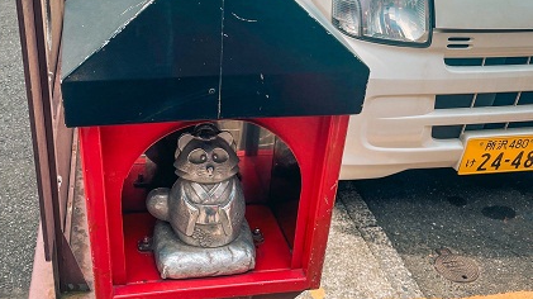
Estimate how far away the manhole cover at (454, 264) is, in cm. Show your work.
Edges: (435, 260), (478, 277)
Real size ≈ 24.6 cm
Size in pixels = sqrt((478 - 435)^2 + (277 - 260)^2) = 46 px
Focal length ≈ 680 px
Distance from the camera = focal length * real size / size in pixels = 680 * 24.6 / 46 = 363.7 cm
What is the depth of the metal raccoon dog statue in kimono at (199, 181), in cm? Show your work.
Edges: (200, 124), (200, 247)
Real size ≈ 30.3 cm
Size in pixels = 247 - 124 = 123 px
Distance from the camera = focal length * real size / size in pixels = 680 * 30.3 / 123 = 167.5 cm
